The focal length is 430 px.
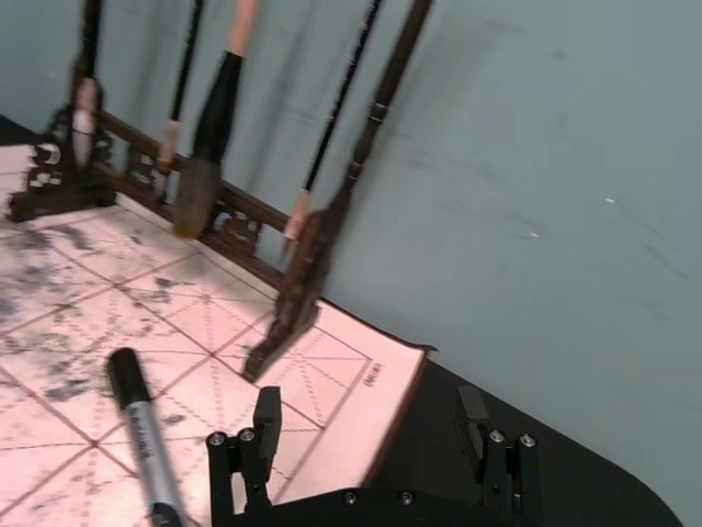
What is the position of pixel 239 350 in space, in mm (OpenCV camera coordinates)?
(-87, 67, 333)

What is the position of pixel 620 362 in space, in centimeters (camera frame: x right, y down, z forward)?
(24.7, 9.1, 39.3)

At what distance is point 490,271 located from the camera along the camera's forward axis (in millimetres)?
401

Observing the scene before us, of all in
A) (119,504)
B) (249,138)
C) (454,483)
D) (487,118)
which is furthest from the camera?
(249,138)

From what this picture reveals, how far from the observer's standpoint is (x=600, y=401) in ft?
1.338

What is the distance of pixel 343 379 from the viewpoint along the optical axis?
1.149ft

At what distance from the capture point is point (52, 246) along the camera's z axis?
0.354m

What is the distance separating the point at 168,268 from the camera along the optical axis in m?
0.383

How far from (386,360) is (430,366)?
0.152 feet

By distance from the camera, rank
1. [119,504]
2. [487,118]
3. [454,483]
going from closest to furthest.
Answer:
1. [119,504]
2. [454,483]
3. [487,118]

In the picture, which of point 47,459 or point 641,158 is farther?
point 641,158

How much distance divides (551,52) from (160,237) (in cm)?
37.8

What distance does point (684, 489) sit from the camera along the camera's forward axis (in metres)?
0.410

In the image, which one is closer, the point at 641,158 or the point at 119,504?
the point at 119,504

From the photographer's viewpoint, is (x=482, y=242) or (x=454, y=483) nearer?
(x=454, y=483)

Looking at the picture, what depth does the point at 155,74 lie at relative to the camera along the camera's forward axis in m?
0.423

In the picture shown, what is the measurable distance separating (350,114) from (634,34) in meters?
0.228

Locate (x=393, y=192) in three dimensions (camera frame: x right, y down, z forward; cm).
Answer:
(3.8, -6.7, 40.5)

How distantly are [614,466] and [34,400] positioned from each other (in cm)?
47.0

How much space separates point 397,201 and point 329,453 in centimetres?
22.8

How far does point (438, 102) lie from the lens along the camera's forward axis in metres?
0.369

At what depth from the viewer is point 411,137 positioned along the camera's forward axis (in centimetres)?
38.4

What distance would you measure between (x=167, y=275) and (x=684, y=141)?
1.423 ft
